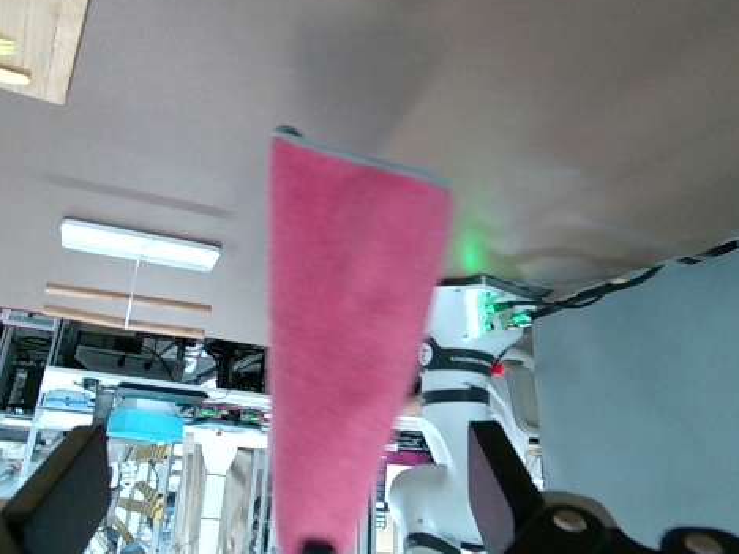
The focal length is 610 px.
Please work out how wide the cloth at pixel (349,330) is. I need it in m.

0.080 m

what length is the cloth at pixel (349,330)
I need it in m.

0.193 m

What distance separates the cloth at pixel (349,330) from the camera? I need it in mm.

325 mm

